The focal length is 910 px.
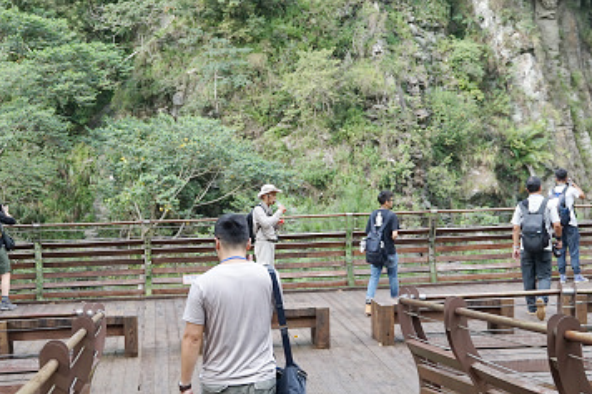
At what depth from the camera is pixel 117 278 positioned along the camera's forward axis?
47.4ft

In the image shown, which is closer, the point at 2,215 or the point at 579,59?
the point at 2,215

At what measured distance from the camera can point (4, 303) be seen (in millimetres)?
12831

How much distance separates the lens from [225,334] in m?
4.24

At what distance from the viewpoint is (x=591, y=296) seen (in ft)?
26.4

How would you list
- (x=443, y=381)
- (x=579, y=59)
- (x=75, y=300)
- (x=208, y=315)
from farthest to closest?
1. (x=579, y=59)
2. (x=75, y=300)
3. (x=443, y=381)
4. (x=208, y=315)

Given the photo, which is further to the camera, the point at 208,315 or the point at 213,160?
the point at 213,160

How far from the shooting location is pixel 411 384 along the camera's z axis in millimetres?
8209

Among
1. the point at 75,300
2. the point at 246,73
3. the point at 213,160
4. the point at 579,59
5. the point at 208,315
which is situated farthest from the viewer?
the point at 579,59

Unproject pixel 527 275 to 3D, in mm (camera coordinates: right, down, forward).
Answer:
(2736, 922, 10674)

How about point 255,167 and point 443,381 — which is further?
point 255,167

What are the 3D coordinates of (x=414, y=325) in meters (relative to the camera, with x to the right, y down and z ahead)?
(0.76, 0.82, 5.77)

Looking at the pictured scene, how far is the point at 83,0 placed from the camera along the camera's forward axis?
2439cm

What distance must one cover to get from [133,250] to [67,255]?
103 cm

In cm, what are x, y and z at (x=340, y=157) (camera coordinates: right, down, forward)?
(104, -94, 2145)

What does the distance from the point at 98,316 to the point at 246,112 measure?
677 inches

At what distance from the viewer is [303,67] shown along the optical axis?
22099mm

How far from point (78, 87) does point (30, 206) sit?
2.97 metres

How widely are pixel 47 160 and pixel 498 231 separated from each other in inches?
416

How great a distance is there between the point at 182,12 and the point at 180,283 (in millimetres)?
10226

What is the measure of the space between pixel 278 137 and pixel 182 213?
3768 mm

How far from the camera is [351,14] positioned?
23.4 metres

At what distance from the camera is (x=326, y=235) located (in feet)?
47.6
